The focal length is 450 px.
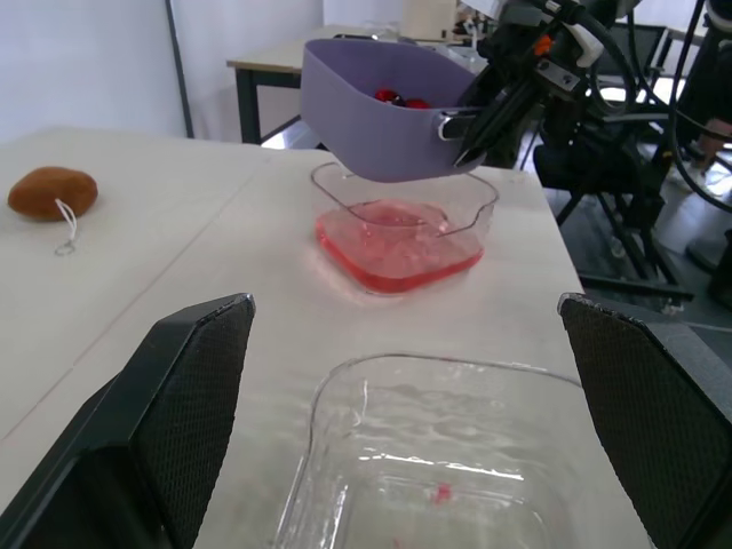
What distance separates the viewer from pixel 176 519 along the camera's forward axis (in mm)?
63

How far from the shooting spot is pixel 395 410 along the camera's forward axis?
0.983 ft

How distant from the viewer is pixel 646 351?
71 mm

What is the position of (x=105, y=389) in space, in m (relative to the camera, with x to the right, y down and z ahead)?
(-0.038, 0.017, 0.065)

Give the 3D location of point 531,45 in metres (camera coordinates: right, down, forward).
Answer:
(0.108, -0.151, 0.293)

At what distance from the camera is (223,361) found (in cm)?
8.1

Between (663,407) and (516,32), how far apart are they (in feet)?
0.994

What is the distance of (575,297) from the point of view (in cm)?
9.2

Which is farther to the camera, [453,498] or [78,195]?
[78,195]

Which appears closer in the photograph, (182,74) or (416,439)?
(416,439)

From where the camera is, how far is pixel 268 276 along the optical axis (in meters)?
0.416

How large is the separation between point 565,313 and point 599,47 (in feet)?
0.881

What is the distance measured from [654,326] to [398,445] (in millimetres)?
224

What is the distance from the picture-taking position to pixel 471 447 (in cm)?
27.7

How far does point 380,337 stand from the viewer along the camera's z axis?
0.358 meters

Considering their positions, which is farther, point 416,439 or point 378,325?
point 378,325

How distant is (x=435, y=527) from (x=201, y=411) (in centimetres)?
21.1

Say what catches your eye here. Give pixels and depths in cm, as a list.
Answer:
- purple colander (378, 114): 31.0 cm
